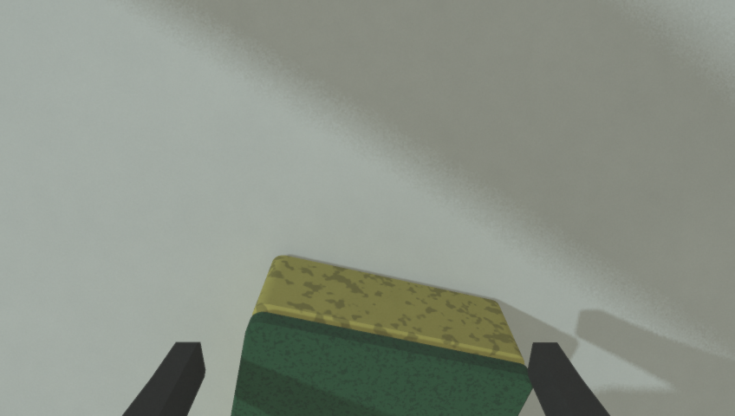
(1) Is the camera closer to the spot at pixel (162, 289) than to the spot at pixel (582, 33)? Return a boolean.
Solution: false
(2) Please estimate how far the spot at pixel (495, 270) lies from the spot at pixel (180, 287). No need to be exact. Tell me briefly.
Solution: Close to 10 cm.
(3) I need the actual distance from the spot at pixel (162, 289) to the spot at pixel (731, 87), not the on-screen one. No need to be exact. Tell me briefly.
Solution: Around 17 cm.
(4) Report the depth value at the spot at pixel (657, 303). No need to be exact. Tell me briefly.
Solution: Maybe 14 cm.
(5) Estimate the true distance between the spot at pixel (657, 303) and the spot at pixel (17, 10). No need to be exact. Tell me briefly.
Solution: Estimated: 19 cm.
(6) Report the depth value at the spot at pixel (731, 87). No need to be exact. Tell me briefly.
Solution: It's 11 cm away.
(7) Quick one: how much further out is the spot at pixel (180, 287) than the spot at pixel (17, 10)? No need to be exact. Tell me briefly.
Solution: 3 cm more distance.
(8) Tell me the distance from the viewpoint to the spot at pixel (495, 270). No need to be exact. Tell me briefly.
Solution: Approximately 13 cm.
